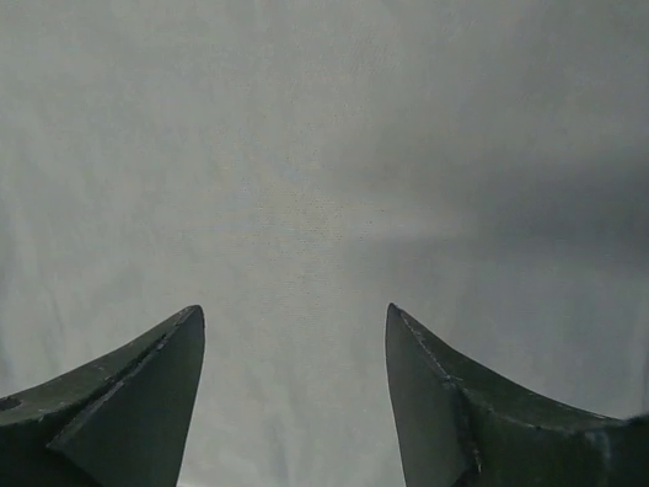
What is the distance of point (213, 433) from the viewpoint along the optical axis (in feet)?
0.905

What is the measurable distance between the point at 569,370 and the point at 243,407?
0.163 metres

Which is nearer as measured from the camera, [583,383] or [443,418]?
[443,418]

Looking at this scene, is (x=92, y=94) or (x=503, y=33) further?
(x=92, y=94)

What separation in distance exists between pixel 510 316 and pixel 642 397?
0.197 feet

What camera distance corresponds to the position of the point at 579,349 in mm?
196

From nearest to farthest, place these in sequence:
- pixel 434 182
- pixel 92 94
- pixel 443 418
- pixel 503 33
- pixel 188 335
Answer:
pixel 443 418
pixel 188 335
pixel 503 33
pixel 434 182
pixel 92 94

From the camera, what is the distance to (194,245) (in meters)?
0.239

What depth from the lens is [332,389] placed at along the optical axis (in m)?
0.240

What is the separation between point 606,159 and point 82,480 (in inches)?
7.17

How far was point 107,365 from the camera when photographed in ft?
0.309

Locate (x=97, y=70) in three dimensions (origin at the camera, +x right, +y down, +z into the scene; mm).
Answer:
(-107, -81, 225)

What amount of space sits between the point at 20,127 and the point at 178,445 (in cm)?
21.3

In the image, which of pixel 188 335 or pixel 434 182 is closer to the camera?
pixel 188 335

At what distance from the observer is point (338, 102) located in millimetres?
195

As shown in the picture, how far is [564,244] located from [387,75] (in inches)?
3.66

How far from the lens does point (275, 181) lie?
0.704 ft

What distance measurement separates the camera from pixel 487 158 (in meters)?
0.185

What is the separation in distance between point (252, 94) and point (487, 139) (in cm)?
9.7

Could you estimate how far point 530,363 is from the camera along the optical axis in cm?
20.4

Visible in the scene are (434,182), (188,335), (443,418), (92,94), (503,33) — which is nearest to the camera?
(443,418)

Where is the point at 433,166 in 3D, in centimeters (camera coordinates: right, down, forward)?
(4.2, -3.0, 19.2)

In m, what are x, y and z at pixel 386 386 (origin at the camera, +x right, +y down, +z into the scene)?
(0.029, 0.068, 0.230)
